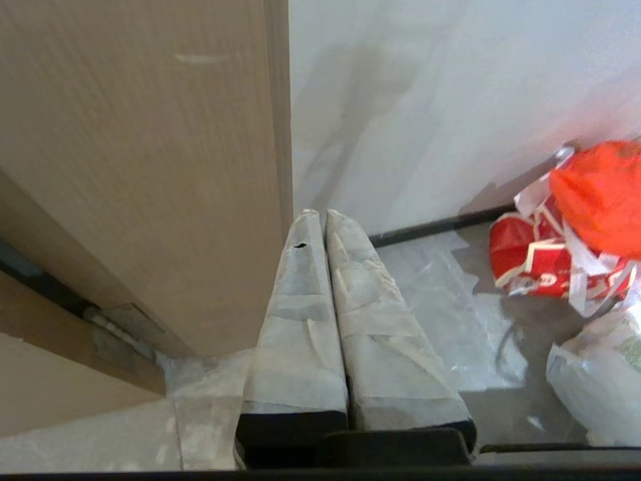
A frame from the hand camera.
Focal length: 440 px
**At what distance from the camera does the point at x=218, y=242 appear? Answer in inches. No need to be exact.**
~16 in

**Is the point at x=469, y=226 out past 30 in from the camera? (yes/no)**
yes

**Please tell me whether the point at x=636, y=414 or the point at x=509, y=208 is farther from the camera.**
the point at x=509, y=208

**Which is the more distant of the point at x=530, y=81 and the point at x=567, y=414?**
the point at x=567, y=414

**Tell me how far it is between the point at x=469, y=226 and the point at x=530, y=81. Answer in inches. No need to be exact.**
~17 in

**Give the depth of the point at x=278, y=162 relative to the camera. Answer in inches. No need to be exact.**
~13 in

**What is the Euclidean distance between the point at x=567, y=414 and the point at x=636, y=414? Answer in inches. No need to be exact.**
~5 in

